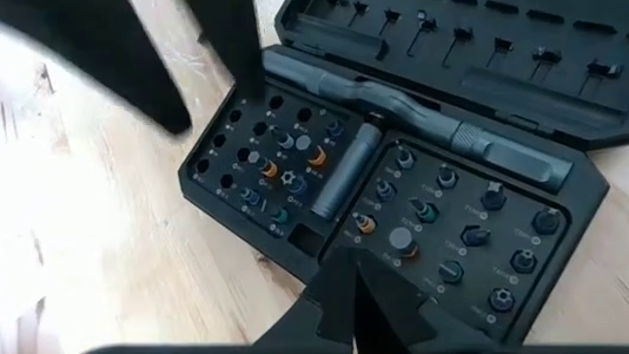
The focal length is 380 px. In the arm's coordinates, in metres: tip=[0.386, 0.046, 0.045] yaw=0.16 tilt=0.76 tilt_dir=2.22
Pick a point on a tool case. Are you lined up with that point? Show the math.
Tool case: pixel (398, 187)
Going straight down, the gripper lands at: (400, 287)
Gap right in the image ≈ 0.006 m
Gap up in the image ≈ 0.037 m
Image right, in the arm's axes = (cos(yaw), sin(yaw)) = (cos(0.16), sin(0.16)) = (0.987, 0.159)
Image up, in the arm's axes = (-sin(yaw), cos(yaw)) = (-0.159, 0.987)
Move = gap right × image right + gap up × image up = 0.006 × (0.987, 0.159) + 0.037 × (-0.159, 0.987) = (0.000, 0.037) m
New position = tip + move = (0.386, 0.046) + (0.000, 0.037) = (0.386, 0.083) m
Length of the move = √(0.000² + 0.037²) = 0.037 m
Lined up (within 0.02 m)? 0.037 ≥ 0.02, so no
